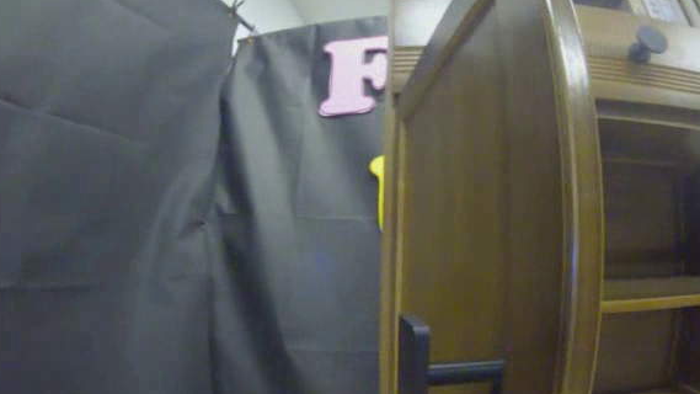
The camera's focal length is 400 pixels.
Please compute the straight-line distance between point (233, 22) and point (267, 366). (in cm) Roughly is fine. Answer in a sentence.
distance from point (233, 22) to point (267, 366) is roughly 151 centimeters
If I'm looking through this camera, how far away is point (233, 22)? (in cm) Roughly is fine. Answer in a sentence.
The distance between the lens and point (233, 22) is 151 centimeters.
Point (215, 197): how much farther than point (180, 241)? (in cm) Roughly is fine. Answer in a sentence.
Subtracting the depth of point (180, 241) from that of point (215, 197) gives 18 centimeters.
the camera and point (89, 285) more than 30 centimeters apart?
Yep.
